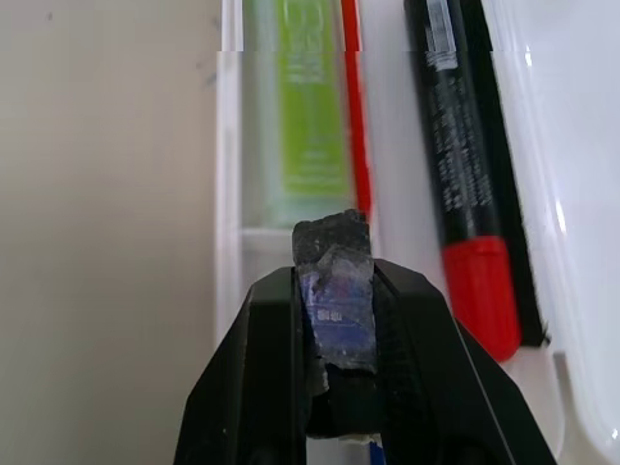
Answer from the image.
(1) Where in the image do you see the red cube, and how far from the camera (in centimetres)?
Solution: not in view
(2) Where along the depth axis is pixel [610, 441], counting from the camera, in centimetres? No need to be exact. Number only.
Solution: 13
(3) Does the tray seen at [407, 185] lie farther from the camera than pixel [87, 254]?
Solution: yes
